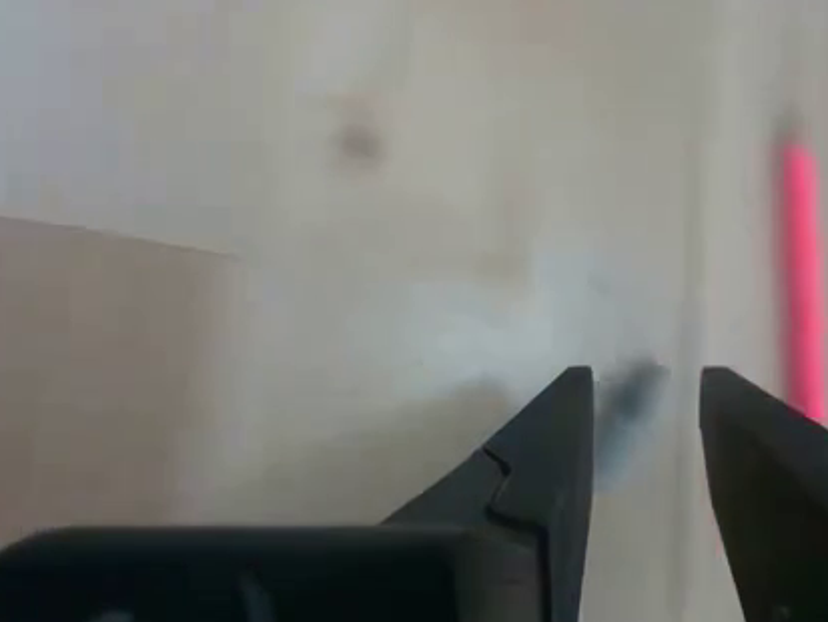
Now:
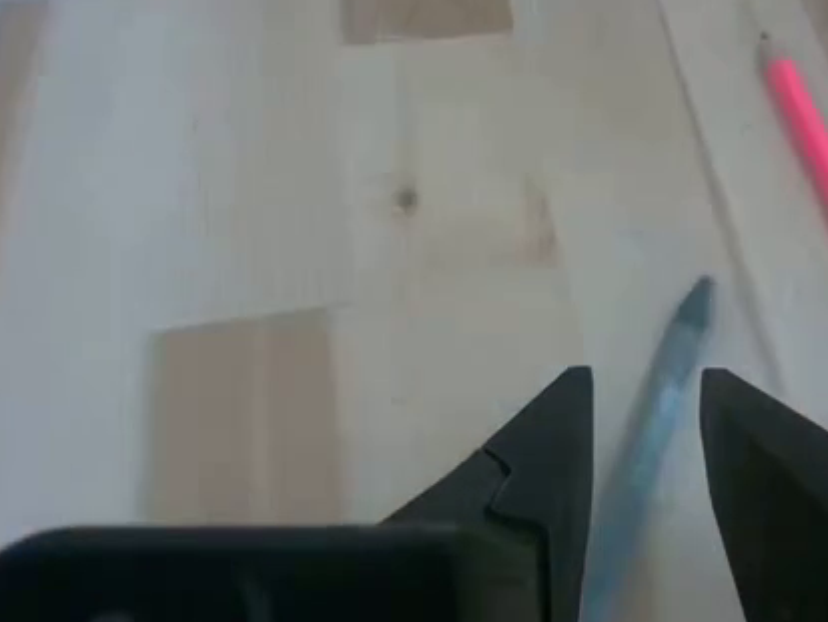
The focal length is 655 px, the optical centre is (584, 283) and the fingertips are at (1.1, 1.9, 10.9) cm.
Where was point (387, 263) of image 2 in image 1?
[316, 219]
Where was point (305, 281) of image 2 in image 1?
[203, 215]
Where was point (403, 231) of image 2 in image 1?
[347, 184]
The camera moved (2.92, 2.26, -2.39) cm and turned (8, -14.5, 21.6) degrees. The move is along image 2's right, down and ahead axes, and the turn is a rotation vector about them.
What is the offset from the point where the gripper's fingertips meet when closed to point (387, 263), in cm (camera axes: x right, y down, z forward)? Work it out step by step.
Same point in image 1: (316, 219)
Lens distortion: small
With the camera's turn undone = (316, 219) rotated by (-8, 14.5, -21.6) degrees = (503, 377)
Disparity in x = 503 − 387 = 116 px
Pixels from centre = 503 − 584 = -81 px
Depth = (focal length × move right − pixels from centre × move ahead) ÷ disparity = (655 × 2.92 − (-81) × (-2.39)) ÷ 116 = (1912.6 − 193.59) ÷ 116 = 1719.01 ÷ 116 = 14.8 cm
Right of the camera = (x − centre x) × depth ÷ focal length = (387 − 584) × 14.8 ÷ 655 = -4.5 cm
Down from the camera = (y − centre y) × depth ÷ focal length = (263 − 283) × 14.8 ÷ 655 = -0.5 cm
Offset = (right, down, depth) − fingertips = (-4.5, -0.5, 14.8) − (1.1, 1.9, 10.9) = (-5.6, -2.4, 3.9) cm
Would closing now pinch that exact spot? no
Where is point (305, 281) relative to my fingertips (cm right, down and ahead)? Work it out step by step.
Same point in image 1: (203, 215)
Lens distortion: small
With the camera's turn undone = (203, 215) rotated by (-8, 14.5, -21.6) degrees = (412, 409)
Disparity in y = 409 − 281 = 128 px
Pixels from centre = 409 − 283 = 126 px
Depth = (focal length × move down − pixels from centre × move ahead) ÷ disparity = (655 × 2.26 − 126 × (-2.39)) ÷ 128 = (1480.3 − (-301.14)) ÷ 128 = 1781.44 ÷ 128 = 13.9 cm
Right of the camera = (x − centre x) × depth ÷ focal length = (305 − 584) × 13.9 ÷ 655 = -5.9 cm
Down from the camera = (y − centre y) × depth ÷ focal length = (281 − 283) × 13.9 ÷ 655 = 0.0 cm
Offset = (right, down, depth) − fingertips = (-5.9, 0.0, 13.9) − (1.1, 1.9, 10.9) = (-7.0, -1.9, 3.0) cm
Would closing now pinch that exact spot? no
